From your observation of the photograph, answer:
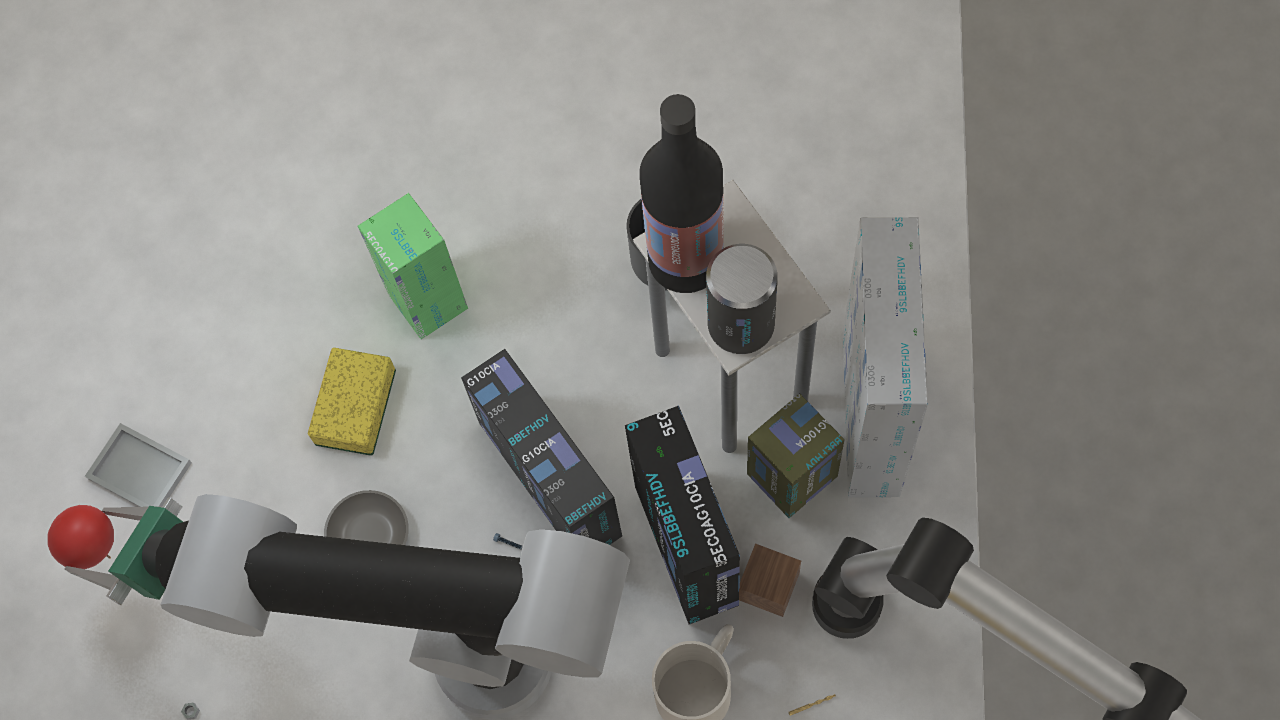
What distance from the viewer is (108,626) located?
1.963 metres

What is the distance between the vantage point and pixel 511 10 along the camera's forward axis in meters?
2.230

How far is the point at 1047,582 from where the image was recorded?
8.973 feet

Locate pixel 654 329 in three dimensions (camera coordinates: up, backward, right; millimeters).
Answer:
(34, -1978, 16)

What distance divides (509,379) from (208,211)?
50.4 centimetres

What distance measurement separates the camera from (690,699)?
1899 millimetres

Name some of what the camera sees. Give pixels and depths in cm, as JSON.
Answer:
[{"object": "tray", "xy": [138, 468], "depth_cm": 202.6}, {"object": "sponge", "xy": [352, 401], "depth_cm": 200.6}]

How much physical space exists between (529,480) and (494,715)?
0.824 feet

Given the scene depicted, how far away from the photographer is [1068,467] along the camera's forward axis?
2800 millimetres

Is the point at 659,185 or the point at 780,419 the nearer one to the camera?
the point at 659,185

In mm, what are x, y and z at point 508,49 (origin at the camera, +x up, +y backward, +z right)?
(386, -2209, -164)

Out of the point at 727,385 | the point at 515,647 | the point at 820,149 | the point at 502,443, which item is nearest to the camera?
the point at 515,647

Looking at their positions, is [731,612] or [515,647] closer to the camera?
[515,647]

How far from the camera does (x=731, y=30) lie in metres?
2.204

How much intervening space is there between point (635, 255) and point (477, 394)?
0.271 metres

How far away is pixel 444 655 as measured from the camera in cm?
169.0

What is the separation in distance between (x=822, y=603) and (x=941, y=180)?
1.792 ft

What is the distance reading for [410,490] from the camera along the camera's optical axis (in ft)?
6.576
